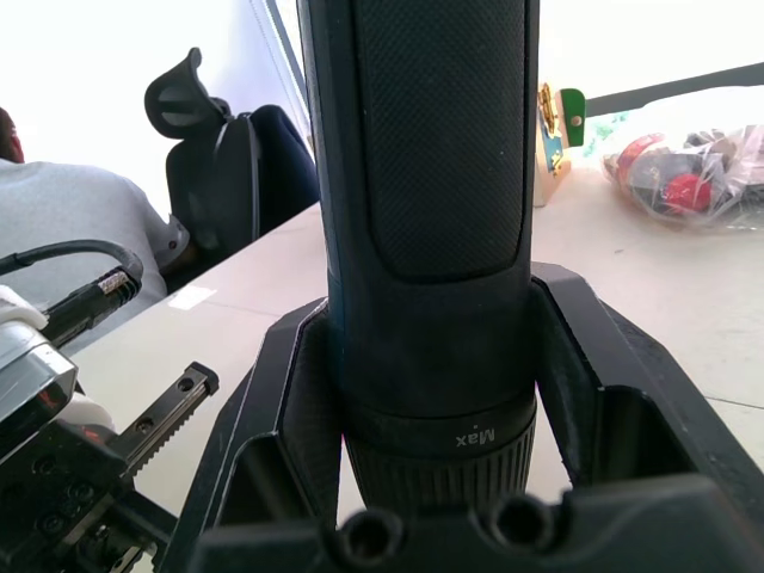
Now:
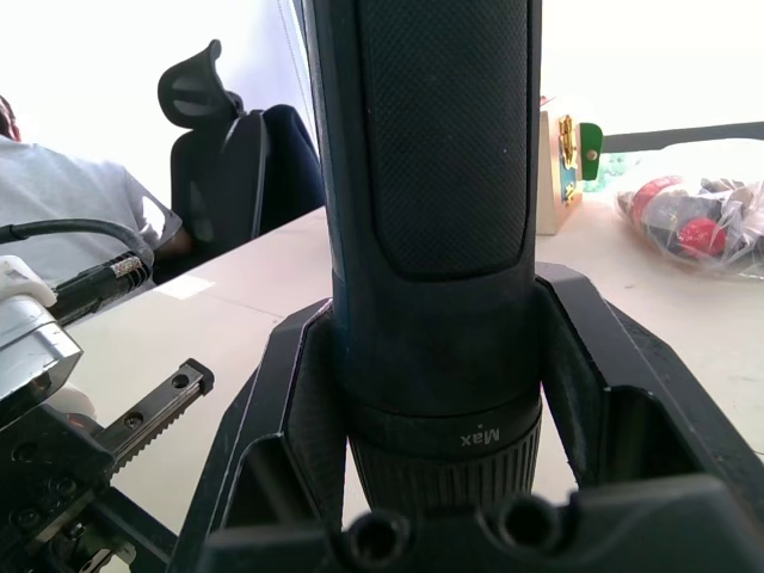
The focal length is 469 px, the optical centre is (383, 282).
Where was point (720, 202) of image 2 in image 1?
[700, 156]
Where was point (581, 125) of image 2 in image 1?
[562, 92]
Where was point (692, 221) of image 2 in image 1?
[675, 178]
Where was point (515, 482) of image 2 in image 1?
on the gripper
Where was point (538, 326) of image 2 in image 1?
on the gripper
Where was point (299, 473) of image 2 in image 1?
on the gripper
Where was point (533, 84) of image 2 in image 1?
on the gripper
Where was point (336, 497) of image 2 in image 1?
on the gripper
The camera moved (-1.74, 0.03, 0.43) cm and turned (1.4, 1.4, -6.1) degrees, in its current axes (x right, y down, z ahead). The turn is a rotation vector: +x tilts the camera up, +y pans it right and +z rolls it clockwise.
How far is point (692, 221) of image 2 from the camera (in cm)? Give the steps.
Same point in image 1: (675, 178)
Lens distortion: small
With the camera's turn undone = (675, 178) rotated by (-1.4, -1.4, 6.1) degrees = (667, 222)
Parallax in x = 667 - 692 = -25 px
Pixels from centre = 667 - 383 = 284 px
Depth = (focal length * move right - pixels from centre * move ahead) / parallax = (469 * (-1.74) - 284 * 0.43) / (-25) = (-816.06 - 122.12) / (-25) = -938.18 / (-25) = 37.5 cm
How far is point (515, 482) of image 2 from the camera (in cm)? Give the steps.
Same point in image 1: it moves with the camera, so can't triangulate
Estimated depth ~ 8.8 cm
